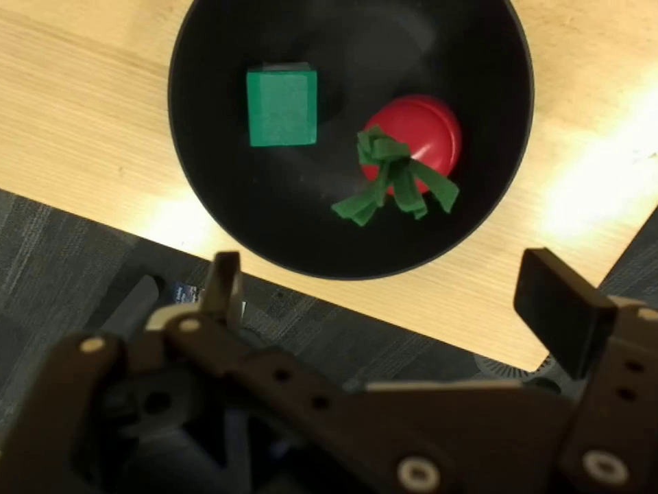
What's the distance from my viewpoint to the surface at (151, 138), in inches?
12.8
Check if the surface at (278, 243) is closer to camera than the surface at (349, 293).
Yes
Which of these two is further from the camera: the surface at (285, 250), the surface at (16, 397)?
surface at (16, 397)
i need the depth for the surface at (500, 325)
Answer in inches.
14.1
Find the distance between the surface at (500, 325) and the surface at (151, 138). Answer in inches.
10.6
